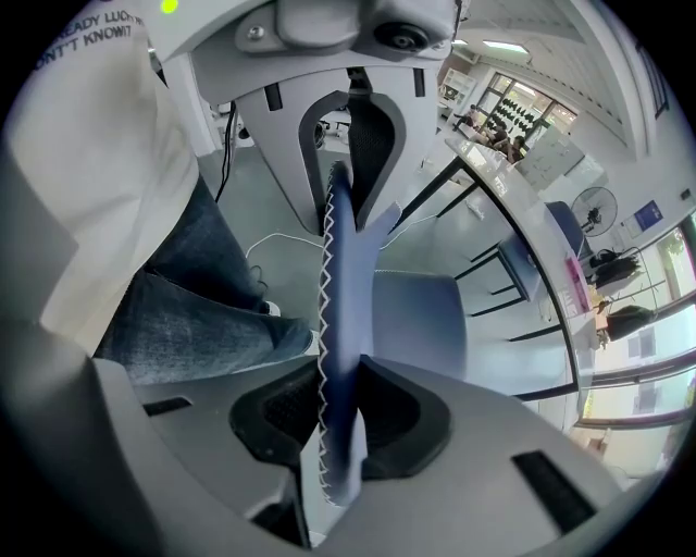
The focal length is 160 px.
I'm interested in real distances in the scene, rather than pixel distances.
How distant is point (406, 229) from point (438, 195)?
72.1 centimetres

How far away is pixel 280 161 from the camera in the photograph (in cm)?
9.6

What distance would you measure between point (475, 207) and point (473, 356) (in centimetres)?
156.0

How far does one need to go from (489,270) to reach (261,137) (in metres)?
1.727

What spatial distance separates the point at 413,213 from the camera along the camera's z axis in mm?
1273

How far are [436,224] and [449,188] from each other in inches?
28.84

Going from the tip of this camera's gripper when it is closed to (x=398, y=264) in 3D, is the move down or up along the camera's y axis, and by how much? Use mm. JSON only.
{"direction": "up", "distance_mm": 136}

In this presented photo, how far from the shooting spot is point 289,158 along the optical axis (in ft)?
0.313

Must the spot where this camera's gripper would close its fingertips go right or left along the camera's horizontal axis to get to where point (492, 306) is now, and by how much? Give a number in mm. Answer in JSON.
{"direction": "right", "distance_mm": 1164}

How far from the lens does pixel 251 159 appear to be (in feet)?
4.164

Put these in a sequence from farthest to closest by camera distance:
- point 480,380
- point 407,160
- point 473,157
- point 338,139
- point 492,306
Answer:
point 338,139 > point 492,306 > point 480,380 > point 473,157 > point 407,160

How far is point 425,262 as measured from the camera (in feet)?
3.608

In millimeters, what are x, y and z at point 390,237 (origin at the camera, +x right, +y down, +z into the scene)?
(309, -283, 1135)

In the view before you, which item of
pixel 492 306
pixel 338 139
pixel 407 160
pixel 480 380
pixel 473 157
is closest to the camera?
pixel 407 160

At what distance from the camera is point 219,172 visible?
1160 millimetres

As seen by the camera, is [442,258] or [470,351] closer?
[470,351]

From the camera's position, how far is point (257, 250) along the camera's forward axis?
94.5 centimetres

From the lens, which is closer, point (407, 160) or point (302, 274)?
point (407, 160)

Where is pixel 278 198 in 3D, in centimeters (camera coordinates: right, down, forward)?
(-52.1, -59.8, 112.6)

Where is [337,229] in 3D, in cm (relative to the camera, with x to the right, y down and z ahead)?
(-0.7, -3.2, 10.5)

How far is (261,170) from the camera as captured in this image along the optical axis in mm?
1223

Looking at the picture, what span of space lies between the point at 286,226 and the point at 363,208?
1.062 meters

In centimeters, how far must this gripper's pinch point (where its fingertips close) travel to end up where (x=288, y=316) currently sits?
81.3

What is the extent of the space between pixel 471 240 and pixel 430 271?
2.140 ft

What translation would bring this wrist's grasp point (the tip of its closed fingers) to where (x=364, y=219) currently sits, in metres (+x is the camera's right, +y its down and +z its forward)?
(0.020, -0.097, 0.013)

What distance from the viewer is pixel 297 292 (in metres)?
0.900

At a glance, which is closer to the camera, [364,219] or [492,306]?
[364,219]
